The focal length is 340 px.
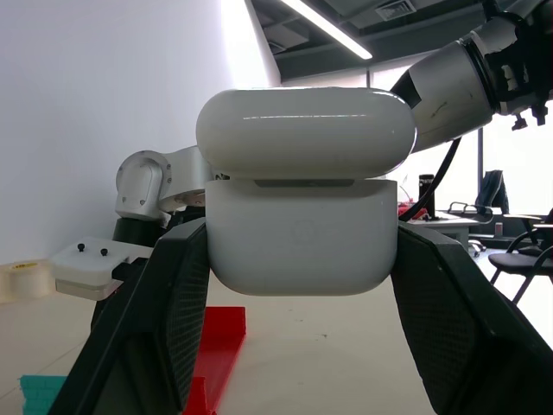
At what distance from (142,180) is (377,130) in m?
0.291

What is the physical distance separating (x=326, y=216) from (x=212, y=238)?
0.098ft

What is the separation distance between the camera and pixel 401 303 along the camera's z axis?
0.089 meters

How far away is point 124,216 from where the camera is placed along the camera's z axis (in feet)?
1.065

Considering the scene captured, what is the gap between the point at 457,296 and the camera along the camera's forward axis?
0.204 ft

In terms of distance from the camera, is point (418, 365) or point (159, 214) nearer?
point (418, 365)

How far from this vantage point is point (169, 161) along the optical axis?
32.8cm

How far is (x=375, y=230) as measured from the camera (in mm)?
84

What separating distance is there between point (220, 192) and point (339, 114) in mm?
35

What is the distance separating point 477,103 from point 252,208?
24.9 centimetres

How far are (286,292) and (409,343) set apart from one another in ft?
0.109

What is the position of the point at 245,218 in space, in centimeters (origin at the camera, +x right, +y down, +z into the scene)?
(-0.8, 0.2, 8.6)

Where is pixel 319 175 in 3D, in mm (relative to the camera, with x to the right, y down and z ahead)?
(10, -8, 80)

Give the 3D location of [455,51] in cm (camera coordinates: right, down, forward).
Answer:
(14.0, -12.3, 25.9)

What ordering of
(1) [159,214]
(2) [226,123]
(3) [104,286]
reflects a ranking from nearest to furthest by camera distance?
(2) [226,123], (3) [104,286], (1) [159,214]

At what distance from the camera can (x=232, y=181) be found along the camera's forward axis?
8.7 centimetres

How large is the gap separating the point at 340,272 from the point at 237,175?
0.035 m

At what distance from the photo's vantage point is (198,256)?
3.30 inches

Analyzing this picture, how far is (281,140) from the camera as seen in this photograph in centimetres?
7.4

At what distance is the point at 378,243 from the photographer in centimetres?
8.5

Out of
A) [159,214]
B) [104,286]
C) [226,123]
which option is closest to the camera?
[226,123]

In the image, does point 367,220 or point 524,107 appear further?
point 524,107

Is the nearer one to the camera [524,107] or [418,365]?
[418,365]
